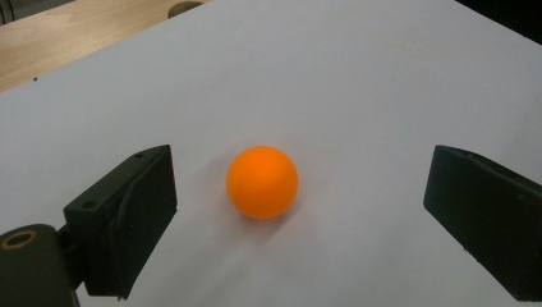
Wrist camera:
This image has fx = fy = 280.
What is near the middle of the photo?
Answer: It is an orange ball.
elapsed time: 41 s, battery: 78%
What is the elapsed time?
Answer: The elapsed time is 41 s.
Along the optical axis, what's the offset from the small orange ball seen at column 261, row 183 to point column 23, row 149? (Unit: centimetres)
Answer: Approximately 2.8 cm.
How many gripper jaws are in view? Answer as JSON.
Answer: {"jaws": 2}
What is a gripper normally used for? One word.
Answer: Grasping
